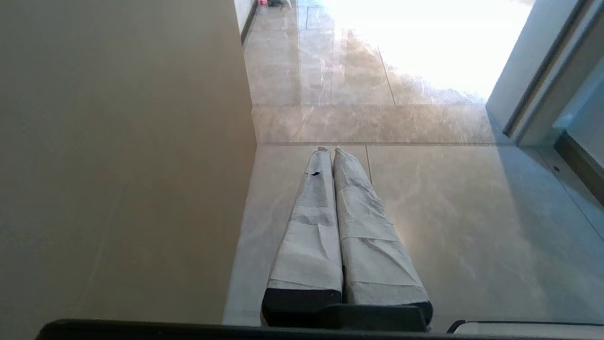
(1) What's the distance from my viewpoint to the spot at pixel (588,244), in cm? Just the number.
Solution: 83.4
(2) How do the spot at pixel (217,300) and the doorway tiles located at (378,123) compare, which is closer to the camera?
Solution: spot at pixel (217,300)
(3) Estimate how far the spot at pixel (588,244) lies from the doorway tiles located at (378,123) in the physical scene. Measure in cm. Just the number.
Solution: 73.3
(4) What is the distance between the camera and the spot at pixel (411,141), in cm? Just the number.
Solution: 114.5
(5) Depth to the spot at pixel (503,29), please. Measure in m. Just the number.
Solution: 1.824
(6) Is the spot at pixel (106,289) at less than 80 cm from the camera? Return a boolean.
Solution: True
